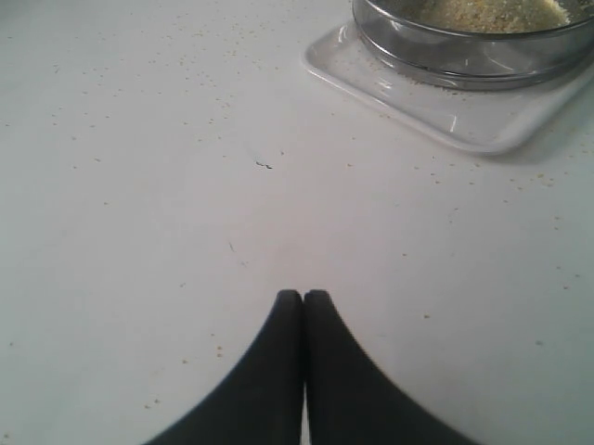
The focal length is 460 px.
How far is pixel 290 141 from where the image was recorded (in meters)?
0.325

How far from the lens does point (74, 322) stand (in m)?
0.240

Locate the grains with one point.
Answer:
(492, 12)

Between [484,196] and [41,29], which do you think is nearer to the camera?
[484,196]

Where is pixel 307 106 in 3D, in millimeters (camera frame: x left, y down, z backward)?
(-9, -74, -353)

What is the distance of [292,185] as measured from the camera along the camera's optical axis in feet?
0.964

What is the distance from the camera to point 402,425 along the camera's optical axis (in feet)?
0.206

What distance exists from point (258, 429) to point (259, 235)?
20.6 centimetres

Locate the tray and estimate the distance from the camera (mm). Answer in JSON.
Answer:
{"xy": [446, 116], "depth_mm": 323}

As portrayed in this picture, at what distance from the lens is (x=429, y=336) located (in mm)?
214

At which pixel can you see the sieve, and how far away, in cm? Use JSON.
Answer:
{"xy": [463, 57], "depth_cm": 31.6}

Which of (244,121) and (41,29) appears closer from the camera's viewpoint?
(244,121)

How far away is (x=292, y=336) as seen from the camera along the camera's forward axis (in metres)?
0.090

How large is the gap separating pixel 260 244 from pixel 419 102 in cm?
16.6

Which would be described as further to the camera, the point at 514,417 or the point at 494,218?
the point at 494,218

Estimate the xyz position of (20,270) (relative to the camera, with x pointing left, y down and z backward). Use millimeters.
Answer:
(160, 40, -269)

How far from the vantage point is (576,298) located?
0.719ft

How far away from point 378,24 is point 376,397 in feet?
1.052

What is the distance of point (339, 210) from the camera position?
0.274 metres

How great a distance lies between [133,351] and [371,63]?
10.94 inches
